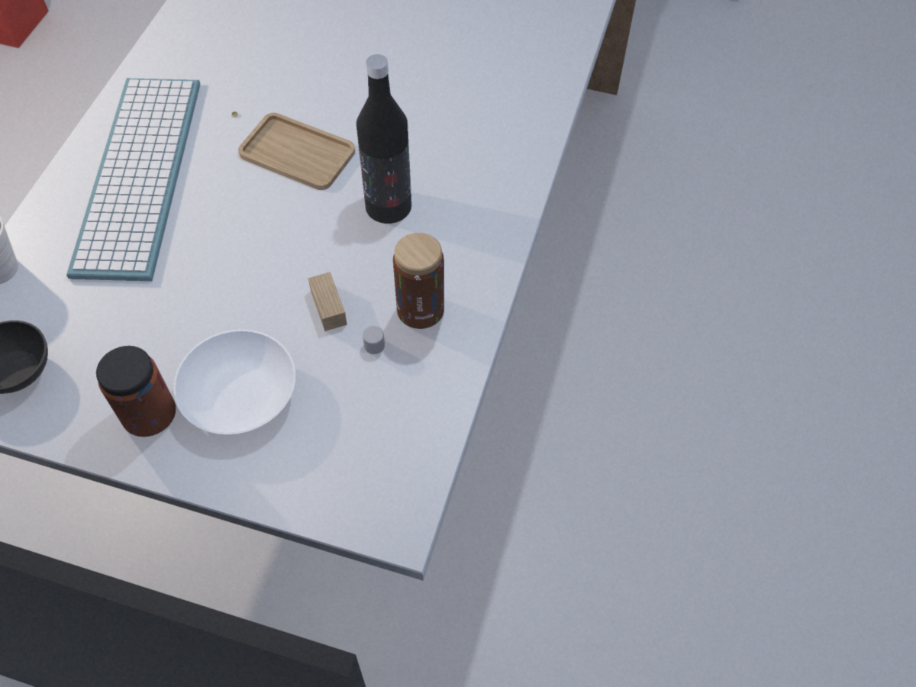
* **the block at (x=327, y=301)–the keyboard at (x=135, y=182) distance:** 1.4 feet
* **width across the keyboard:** 0.4 feet
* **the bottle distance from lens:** 4.6 feet
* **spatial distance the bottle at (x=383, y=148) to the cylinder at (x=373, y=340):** 0.9 feet
